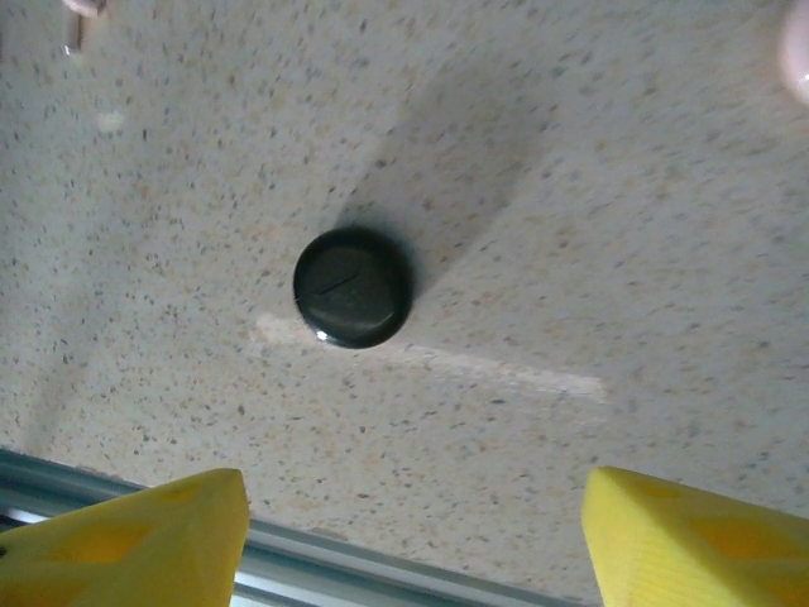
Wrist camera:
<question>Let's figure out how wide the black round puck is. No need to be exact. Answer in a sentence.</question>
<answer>The width of the black round puck is 5 cm.</answer>
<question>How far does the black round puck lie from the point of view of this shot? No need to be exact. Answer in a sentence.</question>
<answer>The camera is separated from the black round puck by 19 cm.</answer>
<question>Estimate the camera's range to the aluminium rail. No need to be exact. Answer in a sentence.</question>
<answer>Measured from the camera, the aluminium rail is 27 cm away.</answer>
